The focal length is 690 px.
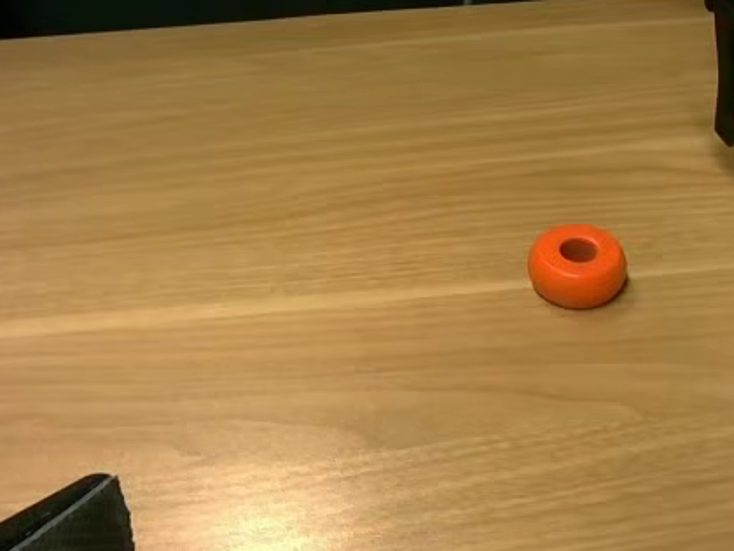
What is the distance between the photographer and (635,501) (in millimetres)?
223

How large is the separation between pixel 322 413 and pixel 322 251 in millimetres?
101

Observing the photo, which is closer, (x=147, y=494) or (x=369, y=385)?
(x=147, y=494)

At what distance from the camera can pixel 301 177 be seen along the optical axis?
0.397 meters

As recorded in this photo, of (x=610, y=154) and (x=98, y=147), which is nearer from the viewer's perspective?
(x=610, y=154)

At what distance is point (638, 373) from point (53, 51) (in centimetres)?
52.2

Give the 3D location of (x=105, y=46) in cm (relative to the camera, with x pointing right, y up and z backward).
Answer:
(-20.8, 18.4, -57.2)

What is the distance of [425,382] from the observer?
274mm

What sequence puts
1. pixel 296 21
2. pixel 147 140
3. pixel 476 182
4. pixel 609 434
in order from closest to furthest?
pixel 609 434, pixel 476 182, pixel 147 140, pixel 296 21

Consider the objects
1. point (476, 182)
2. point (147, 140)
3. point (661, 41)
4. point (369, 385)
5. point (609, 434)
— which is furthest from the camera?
point (661, 41)

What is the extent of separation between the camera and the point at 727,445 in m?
0.234

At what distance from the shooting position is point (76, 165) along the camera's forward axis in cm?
43.4

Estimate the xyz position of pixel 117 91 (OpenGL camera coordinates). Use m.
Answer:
(-0.175, 0.131, -0.507)

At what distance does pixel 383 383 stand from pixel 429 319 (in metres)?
0.040

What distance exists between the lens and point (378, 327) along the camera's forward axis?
30.0cm

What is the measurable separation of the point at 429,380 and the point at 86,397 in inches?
5.48

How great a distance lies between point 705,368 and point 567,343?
5.6cm

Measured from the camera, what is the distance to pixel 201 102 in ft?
1.576

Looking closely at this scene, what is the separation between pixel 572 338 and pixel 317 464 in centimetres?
11.6

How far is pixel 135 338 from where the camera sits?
31.3 centimetres

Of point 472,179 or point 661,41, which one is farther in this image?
point 661,41

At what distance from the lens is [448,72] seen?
0.482m

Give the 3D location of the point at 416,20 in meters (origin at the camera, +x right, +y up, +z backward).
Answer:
(0.041, 0.210, -0.560)
